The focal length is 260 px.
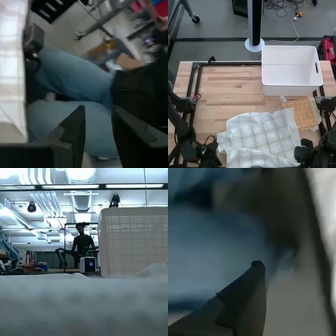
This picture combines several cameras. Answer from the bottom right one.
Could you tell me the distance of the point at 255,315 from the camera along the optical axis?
8.4cm

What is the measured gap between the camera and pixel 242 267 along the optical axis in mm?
301

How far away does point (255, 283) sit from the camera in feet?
0.279

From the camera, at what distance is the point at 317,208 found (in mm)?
265

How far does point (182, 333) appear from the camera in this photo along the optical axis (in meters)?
0.038

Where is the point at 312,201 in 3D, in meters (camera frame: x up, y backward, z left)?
(0.054, -0.266, -0.064)

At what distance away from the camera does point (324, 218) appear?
26.2cm

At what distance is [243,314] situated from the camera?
69 millimetres

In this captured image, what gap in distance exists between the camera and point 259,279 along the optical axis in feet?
0.295

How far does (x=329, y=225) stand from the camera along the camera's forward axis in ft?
0.855
